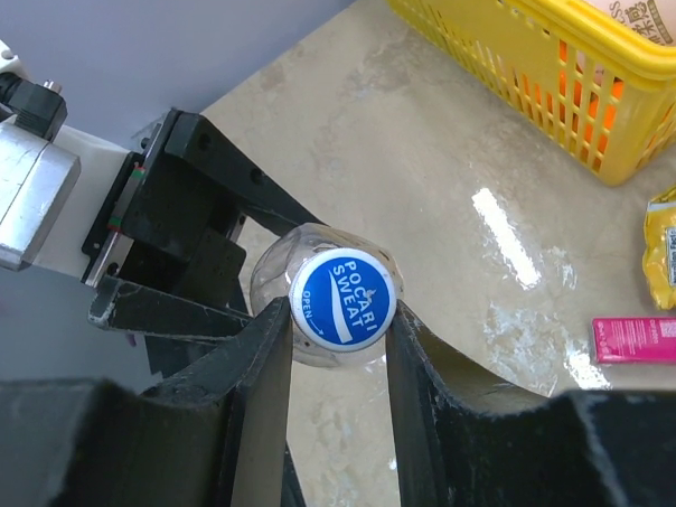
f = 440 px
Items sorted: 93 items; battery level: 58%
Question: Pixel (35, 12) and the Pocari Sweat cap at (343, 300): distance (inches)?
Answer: 25.3 in

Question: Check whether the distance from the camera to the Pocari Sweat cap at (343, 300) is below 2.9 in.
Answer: No

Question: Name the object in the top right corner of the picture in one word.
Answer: Basket

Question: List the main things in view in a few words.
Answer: Grippers, capped bottle, yellow basket, pink box, yellow packet

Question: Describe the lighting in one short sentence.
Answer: The scene is well lit, with bright reflections on the shiny surface.

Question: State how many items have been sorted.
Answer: 93 items

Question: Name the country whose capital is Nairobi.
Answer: Kenya

